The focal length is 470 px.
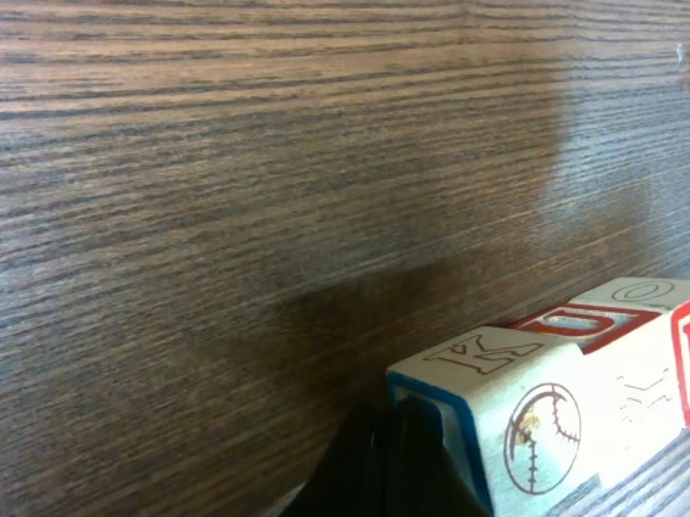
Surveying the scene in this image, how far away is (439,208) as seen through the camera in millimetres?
112

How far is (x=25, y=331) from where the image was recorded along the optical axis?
7.7 cm

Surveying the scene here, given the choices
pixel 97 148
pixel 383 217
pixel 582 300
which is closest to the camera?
pixel 97 148

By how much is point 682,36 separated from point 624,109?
0.170 feet

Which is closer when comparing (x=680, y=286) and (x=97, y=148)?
(x=97, y=148)

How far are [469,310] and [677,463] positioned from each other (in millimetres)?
115

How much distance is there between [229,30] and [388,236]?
0.052 metres

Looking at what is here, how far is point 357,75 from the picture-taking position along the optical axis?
10.3 cm

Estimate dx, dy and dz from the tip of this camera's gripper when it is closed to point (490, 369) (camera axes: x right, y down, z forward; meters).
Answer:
(0.020, -0.012, -0.006)

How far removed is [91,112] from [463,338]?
8.8 cm

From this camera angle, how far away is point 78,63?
0.081 metres

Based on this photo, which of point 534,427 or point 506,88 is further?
point 506,88

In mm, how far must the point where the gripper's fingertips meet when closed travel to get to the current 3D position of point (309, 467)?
18

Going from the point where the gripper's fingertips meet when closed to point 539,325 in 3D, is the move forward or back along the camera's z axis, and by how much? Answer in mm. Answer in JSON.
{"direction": "forward", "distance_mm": 20}

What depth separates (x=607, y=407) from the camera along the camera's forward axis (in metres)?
0.093

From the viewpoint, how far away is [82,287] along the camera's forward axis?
0.264ft

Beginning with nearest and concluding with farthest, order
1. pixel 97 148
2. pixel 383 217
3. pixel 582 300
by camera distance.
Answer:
pixel 97 148
pixel 383 217
pixel 582 300

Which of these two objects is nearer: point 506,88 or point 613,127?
point 506,88

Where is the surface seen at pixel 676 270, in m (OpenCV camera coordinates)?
(0.120, 0.004, 0.157)

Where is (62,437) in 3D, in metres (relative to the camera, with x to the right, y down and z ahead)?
(-0.045, 0.029, 0.079)

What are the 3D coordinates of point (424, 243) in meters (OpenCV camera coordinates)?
(0.019, -0.004, 0.110)

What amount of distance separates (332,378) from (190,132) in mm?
56

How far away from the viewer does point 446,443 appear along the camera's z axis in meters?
0.085

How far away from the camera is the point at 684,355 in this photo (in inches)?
4.15

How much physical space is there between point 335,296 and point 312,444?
31mm

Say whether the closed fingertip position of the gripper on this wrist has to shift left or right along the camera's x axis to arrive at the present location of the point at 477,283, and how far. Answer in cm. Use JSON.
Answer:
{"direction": "right", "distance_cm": 2.6}

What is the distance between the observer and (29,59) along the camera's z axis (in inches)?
3.08
